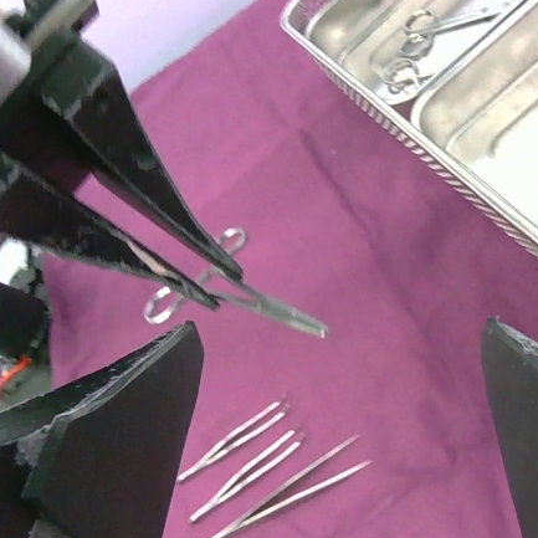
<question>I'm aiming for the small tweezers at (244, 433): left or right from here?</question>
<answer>Left, that's it.</answer>
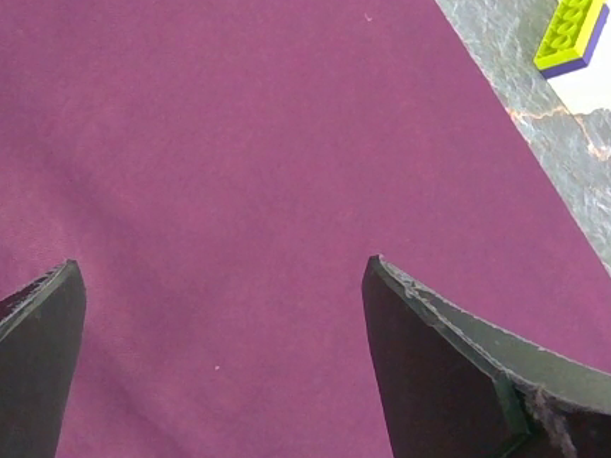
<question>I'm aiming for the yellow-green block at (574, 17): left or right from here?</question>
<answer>Right, that's it.</answer>
